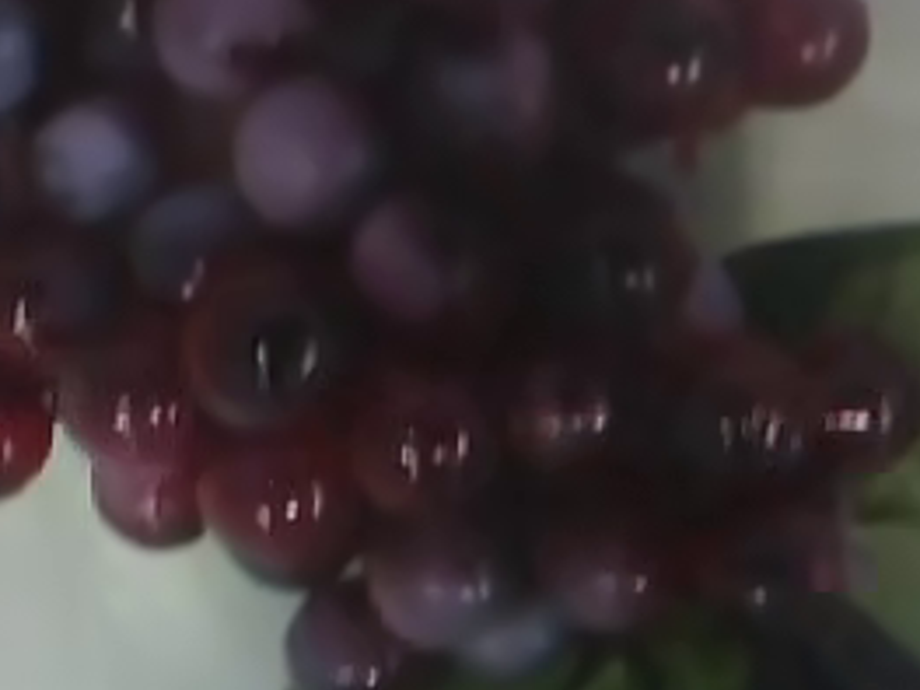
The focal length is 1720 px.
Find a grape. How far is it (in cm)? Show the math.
Position in the image: (306, 145)
Edge pixels: (264, 92), (346, 214)
Apparent span = sqrt((346 - 264)**2 + (214 - 92)**2) = 147 px
Actual span ~ 1.6 cm
Depth = focal length * actual span / apparent span = 1720 * 1.6 / 147 = 18.7 cm
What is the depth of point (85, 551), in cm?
23.5
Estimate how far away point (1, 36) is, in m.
0.196
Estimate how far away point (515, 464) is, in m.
0.188
